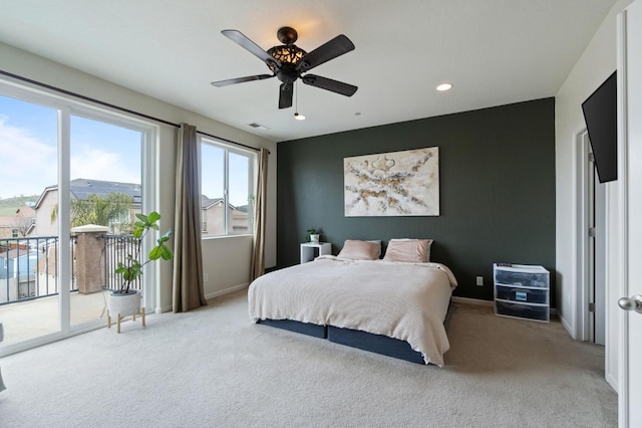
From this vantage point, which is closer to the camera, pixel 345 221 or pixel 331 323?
pixel 331 323

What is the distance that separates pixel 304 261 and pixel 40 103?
3.85 metres

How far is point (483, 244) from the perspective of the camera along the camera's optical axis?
3.96 meters

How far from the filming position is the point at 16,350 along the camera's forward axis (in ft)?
8.25

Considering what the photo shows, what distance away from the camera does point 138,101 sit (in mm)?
3398

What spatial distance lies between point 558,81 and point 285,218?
4.43 meters

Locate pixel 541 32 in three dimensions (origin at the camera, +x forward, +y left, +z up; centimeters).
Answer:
(227, -176, 145)

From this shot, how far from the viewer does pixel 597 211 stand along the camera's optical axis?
2.71m

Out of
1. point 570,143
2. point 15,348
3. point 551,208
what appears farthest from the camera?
point 551,208

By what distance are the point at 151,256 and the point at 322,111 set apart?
286 cm

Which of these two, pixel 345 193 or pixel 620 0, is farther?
pixel 345 193

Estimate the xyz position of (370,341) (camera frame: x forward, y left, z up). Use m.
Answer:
(2.52, -0.44, -1.13)

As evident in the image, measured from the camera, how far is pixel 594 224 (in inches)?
107

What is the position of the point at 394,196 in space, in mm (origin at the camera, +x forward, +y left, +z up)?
(4504, -1170, 279)

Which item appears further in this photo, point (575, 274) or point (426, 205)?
point (426, 205)

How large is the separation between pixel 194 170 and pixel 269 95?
1450 millimetres

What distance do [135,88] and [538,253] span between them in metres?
5.34

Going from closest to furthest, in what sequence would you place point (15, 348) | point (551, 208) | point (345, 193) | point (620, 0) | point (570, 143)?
point (620, 0) < point (15, 348) < point (570, 143) < point (551, 208) < point (345, 193)

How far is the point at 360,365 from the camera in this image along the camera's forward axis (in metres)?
2.33

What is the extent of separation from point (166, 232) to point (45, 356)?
5.30 feet

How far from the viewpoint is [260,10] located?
6.68 ft

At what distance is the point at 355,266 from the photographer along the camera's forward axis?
3.73 m

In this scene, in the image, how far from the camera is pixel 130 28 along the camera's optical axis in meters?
2.22
